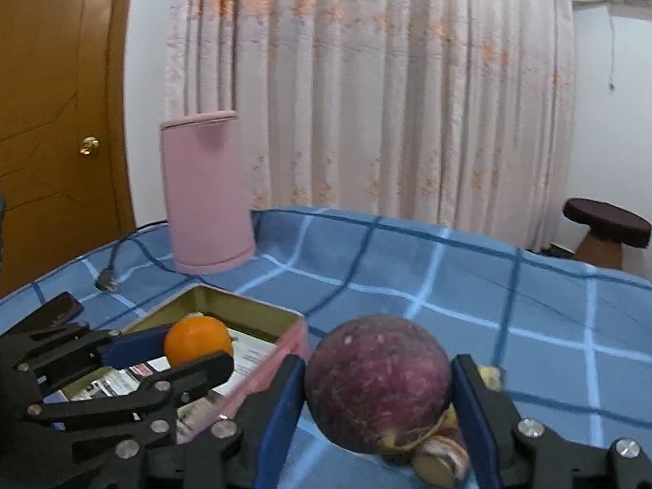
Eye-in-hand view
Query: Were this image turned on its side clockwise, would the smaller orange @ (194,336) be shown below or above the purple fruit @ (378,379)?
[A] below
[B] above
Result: B
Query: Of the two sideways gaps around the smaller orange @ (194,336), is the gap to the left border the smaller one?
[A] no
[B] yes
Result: B
